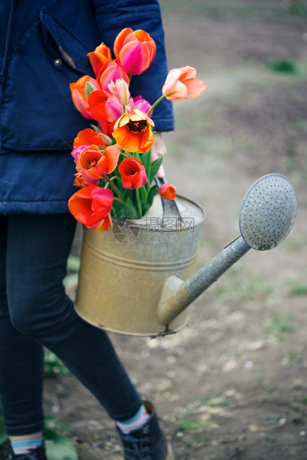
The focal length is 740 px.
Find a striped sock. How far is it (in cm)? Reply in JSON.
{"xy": [134, 421], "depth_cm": 142.8}
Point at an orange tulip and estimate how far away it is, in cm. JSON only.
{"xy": [134, 50], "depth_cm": 121.4}
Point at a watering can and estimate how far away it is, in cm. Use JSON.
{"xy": [167, 258], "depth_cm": 132.0}
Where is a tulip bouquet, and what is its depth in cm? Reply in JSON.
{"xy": [121, 133], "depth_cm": 116.4}
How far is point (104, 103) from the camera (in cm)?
121.7
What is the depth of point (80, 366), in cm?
135.8
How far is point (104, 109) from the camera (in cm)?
121.8
